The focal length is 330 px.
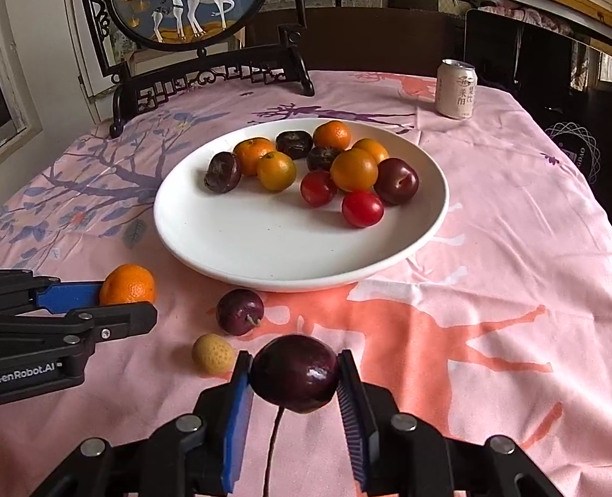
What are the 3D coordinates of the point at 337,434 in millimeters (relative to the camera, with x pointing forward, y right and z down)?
(155, 17, 98)

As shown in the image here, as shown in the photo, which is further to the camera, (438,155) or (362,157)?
(438,155)

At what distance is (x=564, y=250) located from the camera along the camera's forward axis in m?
0.230

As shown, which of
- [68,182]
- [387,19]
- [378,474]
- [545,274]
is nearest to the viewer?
[378,474]

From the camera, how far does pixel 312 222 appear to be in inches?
10.79

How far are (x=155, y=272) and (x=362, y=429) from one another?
0.751 feet

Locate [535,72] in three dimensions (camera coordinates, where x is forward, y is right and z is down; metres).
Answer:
(1.793, 1.736, -1.378)

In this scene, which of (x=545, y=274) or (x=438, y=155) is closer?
(x=545, y=274)

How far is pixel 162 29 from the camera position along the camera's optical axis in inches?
18.67

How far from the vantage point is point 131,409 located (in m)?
0.166

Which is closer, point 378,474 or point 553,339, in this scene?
point 378,474

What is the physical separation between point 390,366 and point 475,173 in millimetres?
252

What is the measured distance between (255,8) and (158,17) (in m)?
0.179

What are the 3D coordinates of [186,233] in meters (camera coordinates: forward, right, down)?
(0.265, -0.099, -0.013)

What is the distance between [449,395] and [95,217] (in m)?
0.380

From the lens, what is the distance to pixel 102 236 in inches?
11.66

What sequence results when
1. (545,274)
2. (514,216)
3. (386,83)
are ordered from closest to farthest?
(545,274)
(514,216)
(386,83)

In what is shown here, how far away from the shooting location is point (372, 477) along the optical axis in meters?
0.061

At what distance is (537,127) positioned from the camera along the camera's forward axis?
17.15 inches

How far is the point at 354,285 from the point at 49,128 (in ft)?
4.961

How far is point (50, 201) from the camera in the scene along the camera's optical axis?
1.249 feet

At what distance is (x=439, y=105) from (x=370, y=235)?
343 millimetres

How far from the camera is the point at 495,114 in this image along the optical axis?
46.9cm
